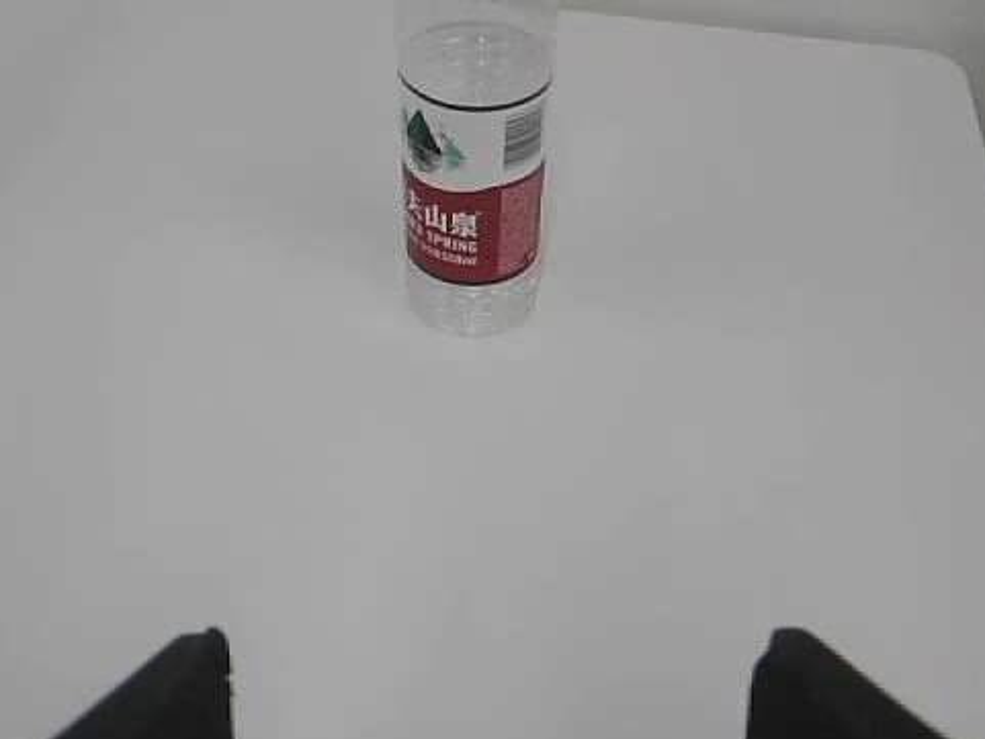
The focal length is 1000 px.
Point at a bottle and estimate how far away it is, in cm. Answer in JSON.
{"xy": [474, 175], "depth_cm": 41.1}
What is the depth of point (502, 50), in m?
0.376
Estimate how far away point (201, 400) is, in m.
0.451
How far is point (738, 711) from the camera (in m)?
0.368
